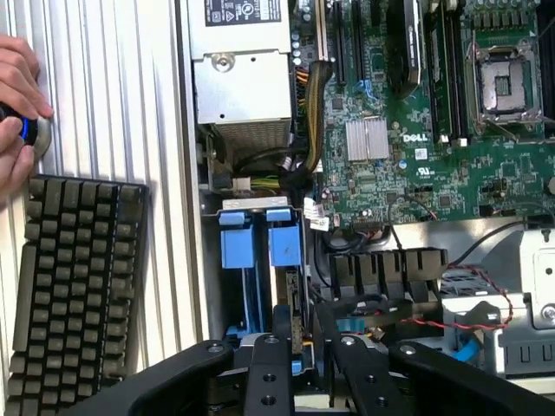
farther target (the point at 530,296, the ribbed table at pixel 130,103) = ribbed table at pixel 130,103
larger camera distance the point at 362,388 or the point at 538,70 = point at 538,70
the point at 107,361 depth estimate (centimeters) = 36
